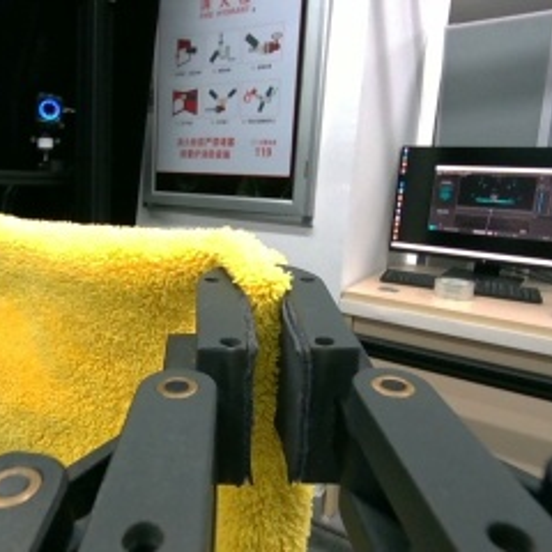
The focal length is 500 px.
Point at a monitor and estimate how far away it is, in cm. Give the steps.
Location: (500, 208)
Endpoints: (510, 148), (510, 265)
Apparent span = 265 - 148 = 117 px
Physical span ≈ 35.2 cm
Distance from the camera = focal length · physical span / apparent span = 500 · 35.2 / 117 = 150.4 cm
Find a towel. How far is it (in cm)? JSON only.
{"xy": [83, 307], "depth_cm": 14.7}
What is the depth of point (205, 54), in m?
1.544
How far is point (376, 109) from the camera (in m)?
1.438
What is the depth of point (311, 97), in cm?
138.1
